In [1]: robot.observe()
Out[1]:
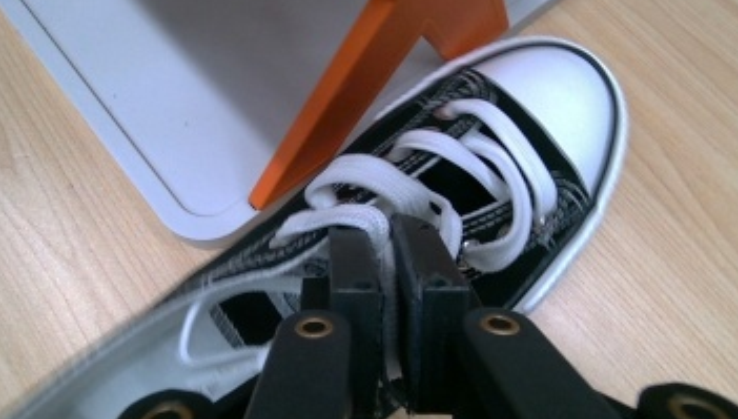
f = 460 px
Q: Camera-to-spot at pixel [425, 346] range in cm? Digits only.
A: 8
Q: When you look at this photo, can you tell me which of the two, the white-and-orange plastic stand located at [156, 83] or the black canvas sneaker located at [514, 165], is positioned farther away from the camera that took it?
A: white-and-orange plastic stand
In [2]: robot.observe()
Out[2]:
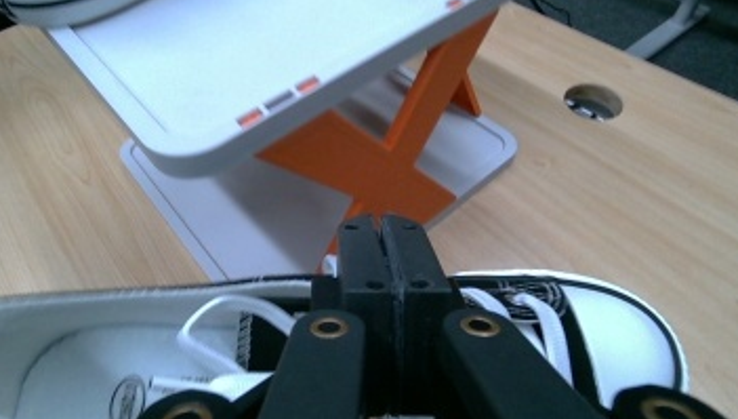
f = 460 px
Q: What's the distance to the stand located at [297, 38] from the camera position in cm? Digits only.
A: 20
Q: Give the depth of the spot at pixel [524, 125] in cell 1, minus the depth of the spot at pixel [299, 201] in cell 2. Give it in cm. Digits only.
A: -19
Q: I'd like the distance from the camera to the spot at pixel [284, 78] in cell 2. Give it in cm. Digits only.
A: 18
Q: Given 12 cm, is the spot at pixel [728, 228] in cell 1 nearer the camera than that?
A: no
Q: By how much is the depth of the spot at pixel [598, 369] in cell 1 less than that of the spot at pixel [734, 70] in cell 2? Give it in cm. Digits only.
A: 129
